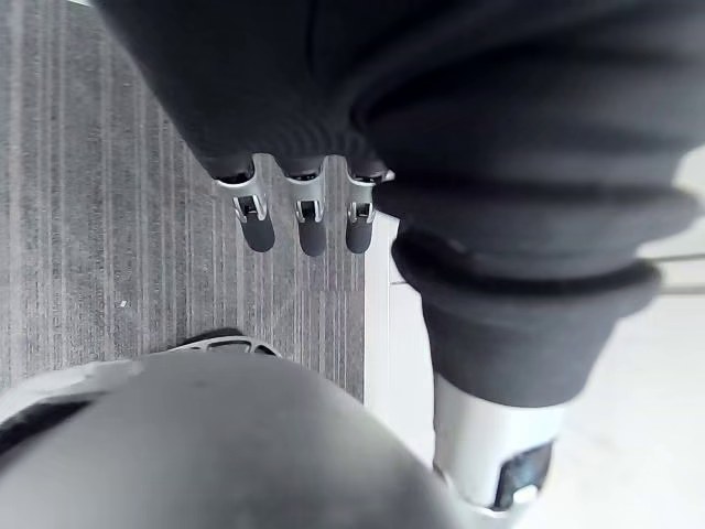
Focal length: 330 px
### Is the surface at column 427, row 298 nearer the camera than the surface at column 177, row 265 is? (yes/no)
Yes

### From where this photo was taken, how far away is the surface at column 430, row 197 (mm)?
58

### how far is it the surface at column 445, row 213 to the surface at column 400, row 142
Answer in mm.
14

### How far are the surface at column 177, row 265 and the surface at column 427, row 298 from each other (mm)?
539

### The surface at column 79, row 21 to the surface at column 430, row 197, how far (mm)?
651

